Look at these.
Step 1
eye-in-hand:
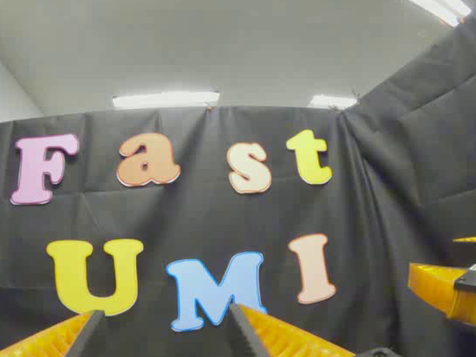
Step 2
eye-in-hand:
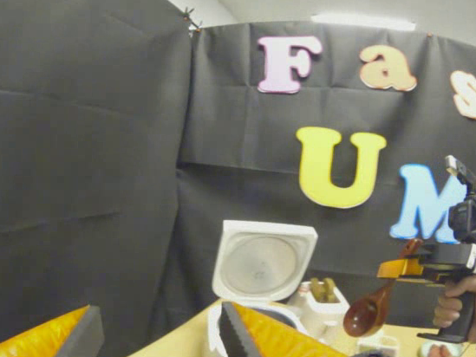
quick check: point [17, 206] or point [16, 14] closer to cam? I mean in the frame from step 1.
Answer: Point [17, 206] is closest.
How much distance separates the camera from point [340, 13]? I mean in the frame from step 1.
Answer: Approximately 2.191 meters.
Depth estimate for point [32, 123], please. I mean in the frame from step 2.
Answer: It's 0.573 meters away.
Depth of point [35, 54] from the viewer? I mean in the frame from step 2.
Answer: Maybe 0.538 meters.
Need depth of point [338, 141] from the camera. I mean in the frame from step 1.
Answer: The camera is 1.198 meters from point [338, 141].
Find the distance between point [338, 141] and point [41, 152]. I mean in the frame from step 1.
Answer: My estimate is 1.308 meters.
